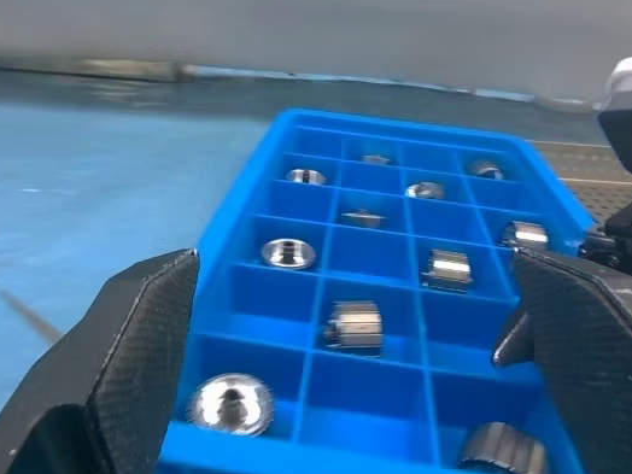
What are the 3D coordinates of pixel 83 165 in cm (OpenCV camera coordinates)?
(-21.4, -6.6, 42.8)

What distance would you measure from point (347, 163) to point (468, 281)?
16.0cm

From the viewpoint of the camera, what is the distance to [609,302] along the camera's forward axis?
0.076 meters

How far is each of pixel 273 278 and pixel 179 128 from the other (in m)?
0.335

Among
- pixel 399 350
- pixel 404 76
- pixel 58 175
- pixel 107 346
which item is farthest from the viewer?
pixel 404 76

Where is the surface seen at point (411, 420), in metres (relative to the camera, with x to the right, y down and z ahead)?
(0.042, 0.081, 0.211)

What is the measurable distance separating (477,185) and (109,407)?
37.5 cm

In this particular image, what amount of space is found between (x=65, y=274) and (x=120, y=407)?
25.6 cm

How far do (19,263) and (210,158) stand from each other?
21.3 cm

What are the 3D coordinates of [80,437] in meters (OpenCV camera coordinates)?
(-0.030, 0.026, 0.060)

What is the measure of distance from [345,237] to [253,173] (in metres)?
0.077

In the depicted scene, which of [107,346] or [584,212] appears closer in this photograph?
[107,346]

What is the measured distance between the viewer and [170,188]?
40.1cm

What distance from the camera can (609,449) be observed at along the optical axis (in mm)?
75

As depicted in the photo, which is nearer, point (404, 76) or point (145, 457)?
point (145, 457)

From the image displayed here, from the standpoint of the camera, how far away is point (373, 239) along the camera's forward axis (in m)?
0.304

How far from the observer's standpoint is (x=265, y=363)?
20.9 centimetres

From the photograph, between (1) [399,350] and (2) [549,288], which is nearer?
(2) [549,288]

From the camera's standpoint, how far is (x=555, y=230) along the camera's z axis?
1.086ft

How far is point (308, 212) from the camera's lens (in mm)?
350

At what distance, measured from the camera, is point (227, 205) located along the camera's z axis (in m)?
0.280

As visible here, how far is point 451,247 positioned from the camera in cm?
30.3

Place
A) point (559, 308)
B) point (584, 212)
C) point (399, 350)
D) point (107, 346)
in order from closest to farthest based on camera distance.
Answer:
point (107, 346)
point (559, 308)
point (399, 350)
point (584, 212)
